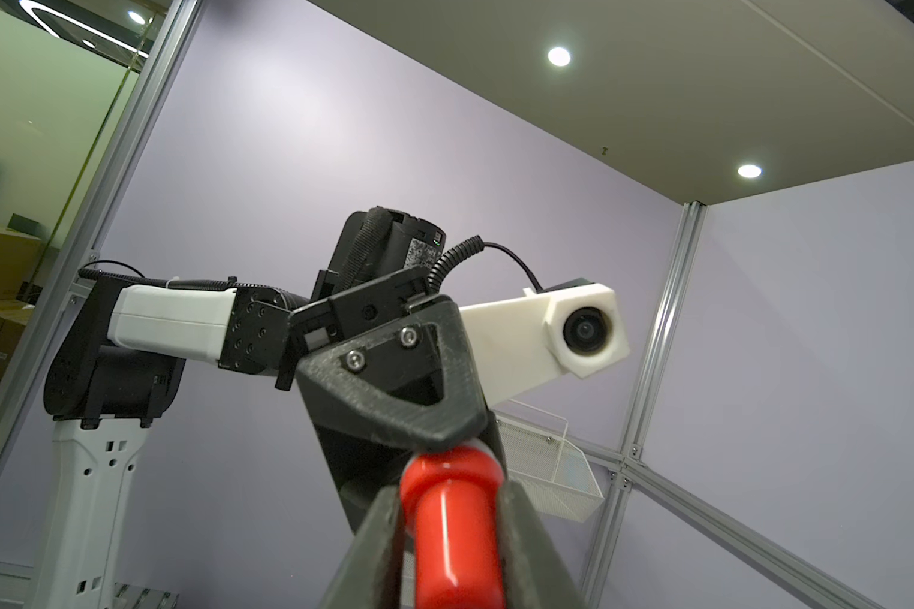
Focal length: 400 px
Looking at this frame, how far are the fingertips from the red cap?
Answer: 0.3 inches
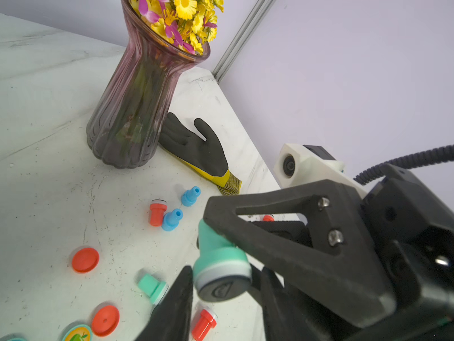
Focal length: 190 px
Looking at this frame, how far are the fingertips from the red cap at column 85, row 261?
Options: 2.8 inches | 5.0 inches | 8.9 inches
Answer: 8.9 inches
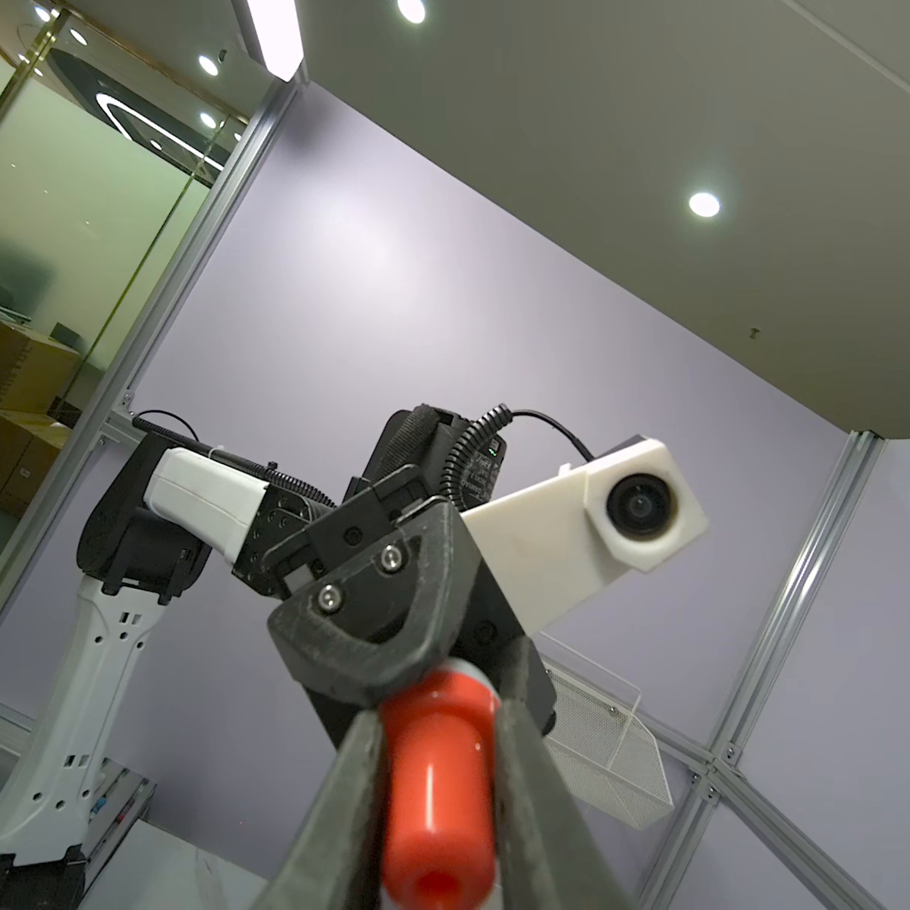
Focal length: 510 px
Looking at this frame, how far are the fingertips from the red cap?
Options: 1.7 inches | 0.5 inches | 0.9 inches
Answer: 0.9 inches
